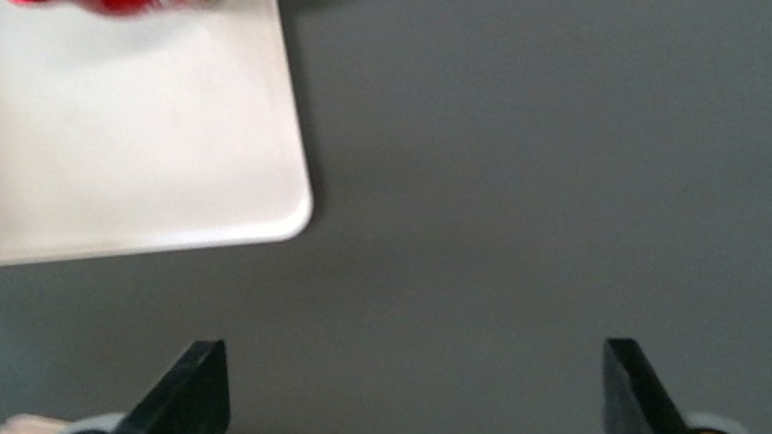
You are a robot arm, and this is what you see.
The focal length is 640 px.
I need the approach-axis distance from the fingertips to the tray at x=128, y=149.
The tray at x=128, y=149: 14.1 inches.

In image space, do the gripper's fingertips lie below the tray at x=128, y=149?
Yes.

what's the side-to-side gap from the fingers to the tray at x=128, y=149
9.8 inches to the left, approximately.

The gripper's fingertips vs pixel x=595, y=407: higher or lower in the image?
In the image, the gripper's fingertips appear higher than pixel x=595, y=407.

